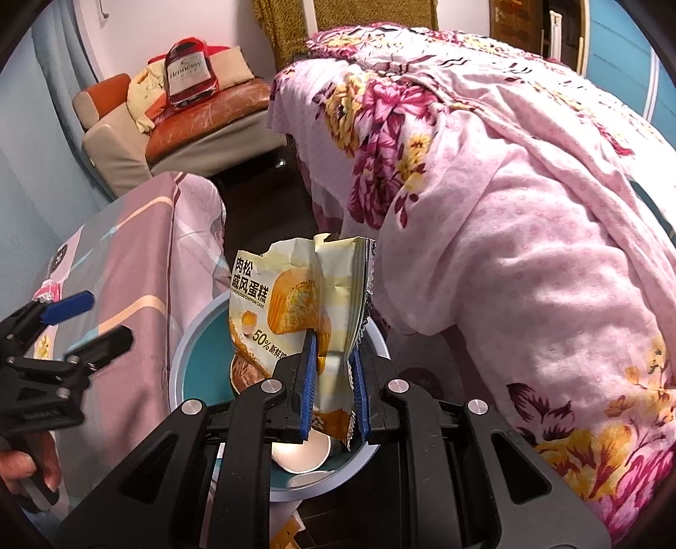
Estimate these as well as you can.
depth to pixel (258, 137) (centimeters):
101.8
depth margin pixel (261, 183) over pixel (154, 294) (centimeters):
96.2
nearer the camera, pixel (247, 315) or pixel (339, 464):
pixel (247, 315)
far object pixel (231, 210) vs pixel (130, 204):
pixel (231, 210)
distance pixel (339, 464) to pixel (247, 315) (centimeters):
17.4
